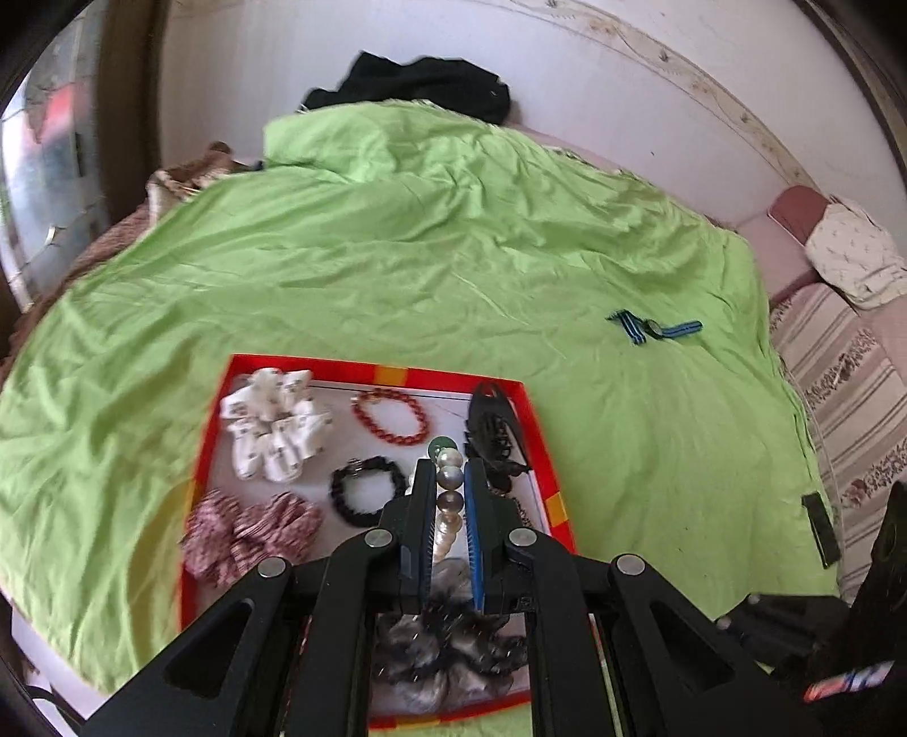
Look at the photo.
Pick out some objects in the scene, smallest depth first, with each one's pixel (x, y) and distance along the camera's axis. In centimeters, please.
1. pink scrunchie: [223, 541], 15.5 cm
2. black bead bracelet: [355, 467], 23.9 cm
3. red tray: [371, 375], 29.1 cm
4. red bead bracelet: [378, 393], 29.7 cm

